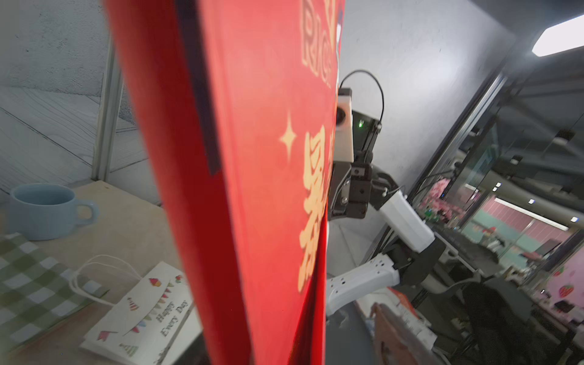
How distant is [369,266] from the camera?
500mm

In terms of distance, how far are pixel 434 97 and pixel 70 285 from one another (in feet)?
3.182

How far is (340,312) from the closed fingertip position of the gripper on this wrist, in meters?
0.704

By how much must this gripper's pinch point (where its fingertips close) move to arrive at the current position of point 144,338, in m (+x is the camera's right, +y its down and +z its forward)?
(-0.288, 0.200, 0.283)

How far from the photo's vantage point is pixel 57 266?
1.316ft

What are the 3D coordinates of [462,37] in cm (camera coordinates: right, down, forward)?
(45.1, -40.5, 56.5)

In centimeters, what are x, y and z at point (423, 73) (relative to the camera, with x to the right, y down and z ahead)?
(36.2, -33.0, 59.6)

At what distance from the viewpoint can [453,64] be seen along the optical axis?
58.6 centimetres

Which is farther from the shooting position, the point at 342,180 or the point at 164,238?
the point at 164,238

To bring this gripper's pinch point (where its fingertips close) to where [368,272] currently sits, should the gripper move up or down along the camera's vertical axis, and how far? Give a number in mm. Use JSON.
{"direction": "down", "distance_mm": 124}

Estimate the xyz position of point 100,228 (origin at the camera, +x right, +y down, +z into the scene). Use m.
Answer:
(-0.508, 0.082, 0.520)

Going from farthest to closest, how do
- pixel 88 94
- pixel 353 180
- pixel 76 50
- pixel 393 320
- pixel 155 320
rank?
pixel 88 94
pixel 76 50
pixel 155 320
pixel 353 180
pixel 393 320

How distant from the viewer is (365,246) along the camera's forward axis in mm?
824

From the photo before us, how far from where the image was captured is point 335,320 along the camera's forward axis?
66.1cm

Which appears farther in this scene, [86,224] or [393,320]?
[86,224]

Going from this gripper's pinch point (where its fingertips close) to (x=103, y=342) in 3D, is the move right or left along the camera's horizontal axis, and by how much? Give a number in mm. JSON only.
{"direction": "left", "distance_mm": 331}

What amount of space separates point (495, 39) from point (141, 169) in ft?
3.676

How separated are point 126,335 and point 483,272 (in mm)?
819

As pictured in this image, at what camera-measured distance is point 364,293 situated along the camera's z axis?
0.485 meters

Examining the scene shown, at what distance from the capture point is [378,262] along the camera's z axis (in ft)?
1.630

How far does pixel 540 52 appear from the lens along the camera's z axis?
47.9 centimetres

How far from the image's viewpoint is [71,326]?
34.7cm

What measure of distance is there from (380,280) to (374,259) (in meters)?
0.048

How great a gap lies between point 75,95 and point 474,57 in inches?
43.30

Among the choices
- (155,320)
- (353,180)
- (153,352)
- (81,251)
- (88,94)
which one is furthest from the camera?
(88,94)

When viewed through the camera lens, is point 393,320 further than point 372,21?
No

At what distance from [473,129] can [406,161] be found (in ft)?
0.678
